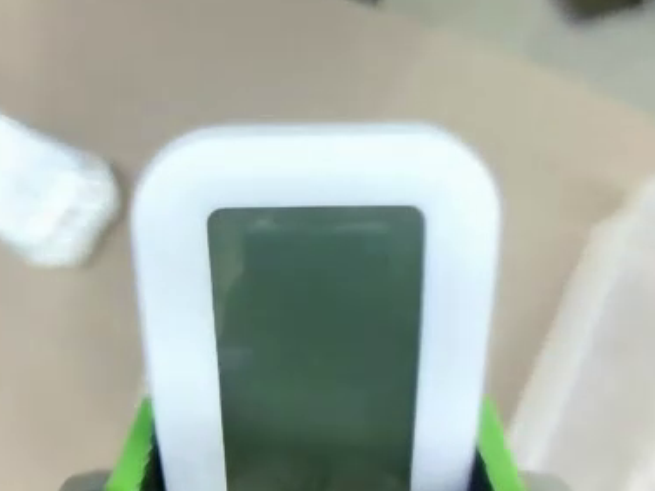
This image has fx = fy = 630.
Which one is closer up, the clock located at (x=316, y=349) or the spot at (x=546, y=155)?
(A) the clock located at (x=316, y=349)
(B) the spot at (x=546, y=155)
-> (A) the clock located at (x=316, y=349)
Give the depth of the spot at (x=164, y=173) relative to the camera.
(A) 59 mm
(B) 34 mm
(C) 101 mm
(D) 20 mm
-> (C) 101 mm
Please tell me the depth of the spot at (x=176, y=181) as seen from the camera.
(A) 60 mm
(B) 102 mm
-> (B) 102 mm
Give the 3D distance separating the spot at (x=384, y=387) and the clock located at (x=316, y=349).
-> 15 mm.
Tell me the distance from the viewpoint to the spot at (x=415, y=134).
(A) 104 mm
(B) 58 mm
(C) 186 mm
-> (A) 104 mm
